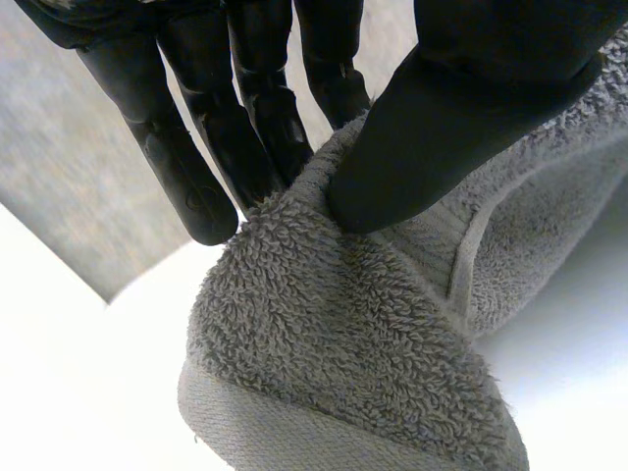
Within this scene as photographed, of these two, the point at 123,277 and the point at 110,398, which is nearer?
the point at 110,398

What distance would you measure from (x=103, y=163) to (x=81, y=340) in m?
0.29

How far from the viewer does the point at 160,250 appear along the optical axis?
2.388 ft

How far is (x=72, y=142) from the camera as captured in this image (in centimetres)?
62.6

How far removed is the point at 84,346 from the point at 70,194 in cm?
26.1

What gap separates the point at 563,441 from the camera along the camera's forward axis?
0.28 m

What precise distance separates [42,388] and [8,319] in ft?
0.34

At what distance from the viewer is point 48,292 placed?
584 millimetres

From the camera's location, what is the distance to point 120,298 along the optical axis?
0.69 m

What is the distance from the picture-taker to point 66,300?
606 millimetres

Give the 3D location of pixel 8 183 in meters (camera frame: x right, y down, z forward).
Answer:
(-0.496, -0.089, 0.617)

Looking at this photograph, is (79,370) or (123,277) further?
(123,277)

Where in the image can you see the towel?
(343,335)

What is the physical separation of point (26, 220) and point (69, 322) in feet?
0.67

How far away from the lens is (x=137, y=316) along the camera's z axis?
1.934 ft

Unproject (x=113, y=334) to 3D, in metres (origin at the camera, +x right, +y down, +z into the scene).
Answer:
(-0.309, 0.146, 0.587)

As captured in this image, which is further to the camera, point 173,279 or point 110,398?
point 173,279

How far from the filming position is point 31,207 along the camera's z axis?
63.8 centimetres
